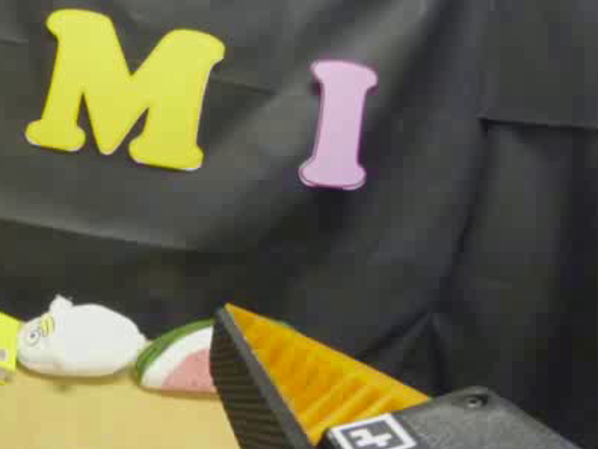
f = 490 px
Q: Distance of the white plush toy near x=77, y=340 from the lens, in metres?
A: 0.643
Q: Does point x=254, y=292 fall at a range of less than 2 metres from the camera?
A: Yes
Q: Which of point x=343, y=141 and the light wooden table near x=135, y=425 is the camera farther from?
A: point x=343, y=141
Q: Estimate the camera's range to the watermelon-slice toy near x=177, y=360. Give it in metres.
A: 0.713
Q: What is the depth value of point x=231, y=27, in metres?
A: 0.925
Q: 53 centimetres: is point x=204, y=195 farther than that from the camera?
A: Yes
